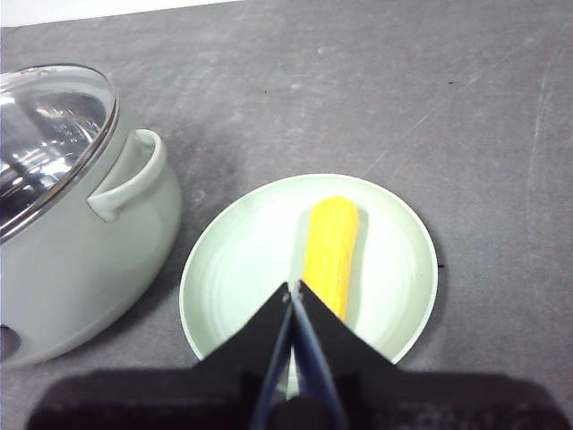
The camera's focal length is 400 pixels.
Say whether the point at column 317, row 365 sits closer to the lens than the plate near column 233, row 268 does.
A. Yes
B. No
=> A
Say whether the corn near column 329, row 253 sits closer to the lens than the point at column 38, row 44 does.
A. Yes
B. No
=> A
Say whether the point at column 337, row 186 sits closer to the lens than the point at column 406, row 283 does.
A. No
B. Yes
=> A
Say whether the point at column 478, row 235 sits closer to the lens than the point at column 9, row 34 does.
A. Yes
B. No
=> A
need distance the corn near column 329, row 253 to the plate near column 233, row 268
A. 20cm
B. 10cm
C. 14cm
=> B
